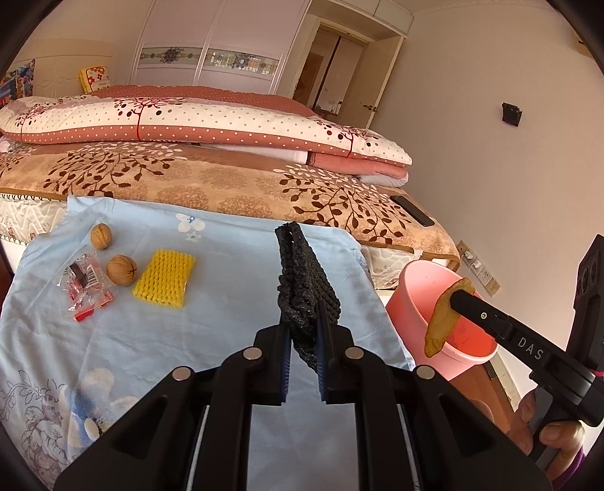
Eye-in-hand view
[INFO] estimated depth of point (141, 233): 27.1 centimetres
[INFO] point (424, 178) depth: 163.1 centimetres
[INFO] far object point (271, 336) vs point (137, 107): Point (137, 107)
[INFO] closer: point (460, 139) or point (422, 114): Point (460, 139)
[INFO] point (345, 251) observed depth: 38.0 centimetres
